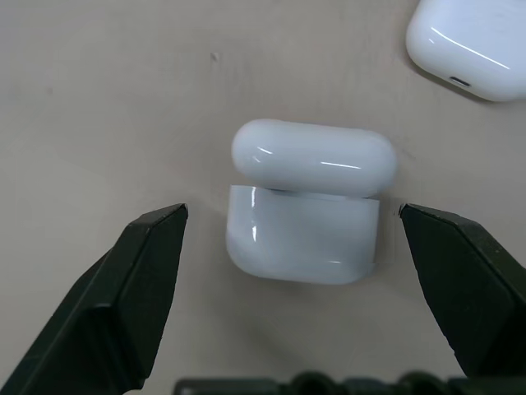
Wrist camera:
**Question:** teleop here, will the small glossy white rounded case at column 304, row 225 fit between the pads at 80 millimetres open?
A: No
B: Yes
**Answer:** B

